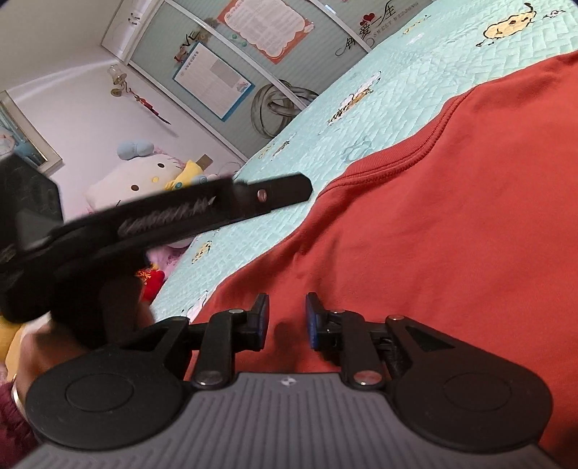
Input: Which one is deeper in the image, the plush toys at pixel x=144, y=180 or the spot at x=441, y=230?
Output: The farther one is the plush toys at pixel x=144, y=180.
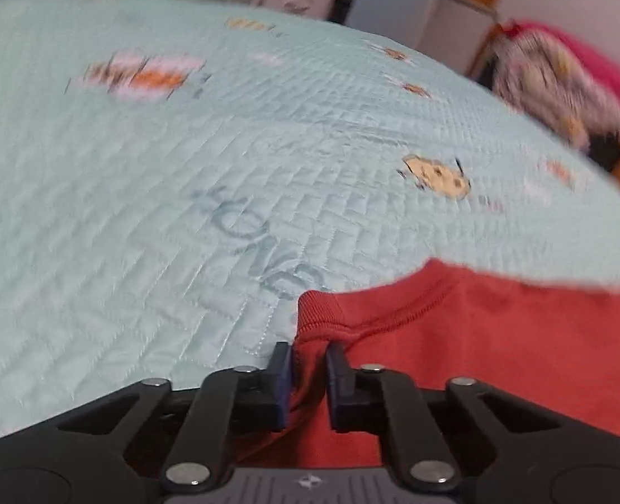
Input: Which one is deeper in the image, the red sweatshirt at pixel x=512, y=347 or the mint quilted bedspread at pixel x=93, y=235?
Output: The farther one is the red sweatshirt.
